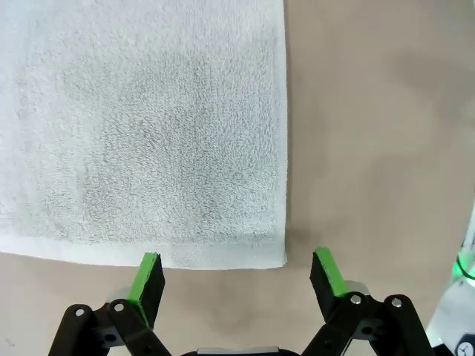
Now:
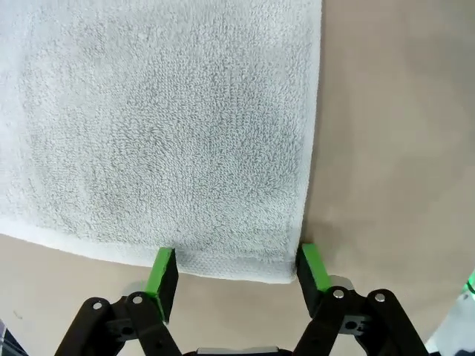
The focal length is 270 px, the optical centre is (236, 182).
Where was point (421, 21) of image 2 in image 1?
[372, 10]
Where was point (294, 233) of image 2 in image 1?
[280, 214]
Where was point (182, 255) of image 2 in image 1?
[174, 248]
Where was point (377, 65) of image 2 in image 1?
[336, 51]
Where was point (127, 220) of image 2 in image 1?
[118, 217]
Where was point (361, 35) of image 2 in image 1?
[319, 26]
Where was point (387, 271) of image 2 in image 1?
[375, 246]
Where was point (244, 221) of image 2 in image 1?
[231, 205]
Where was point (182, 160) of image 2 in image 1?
[169, 151]
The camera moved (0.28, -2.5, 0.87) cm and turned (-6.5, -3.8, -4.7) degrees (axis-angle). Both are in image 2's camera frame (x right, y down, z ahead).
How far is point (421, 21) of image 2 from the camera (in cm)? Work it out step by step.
Same point in image 1: (372, 10)
Lens distortion: too large to triangulate
Estimated depth ~ 9.1 cm
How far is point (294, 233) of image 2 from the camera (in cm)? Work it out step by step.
Same point in image 1: (280, 214)
Lens distortion: small
Corrected for the turn = (280, 214) rotated by (6.5, 3.8, 4.7) degrees = (297, 188)
Shift in y = 188 - 233 = -45 px
Pixels from centre = 188 - 182 = 6 px
Depth = (focal length * move down - pixels from centre * move ahead) / shift = (270 * (-2.5) - 6 * 0.87) / (-45) = (-675 - 5.22) / (-45) = -680.22 / (-45) = 15.1 cm
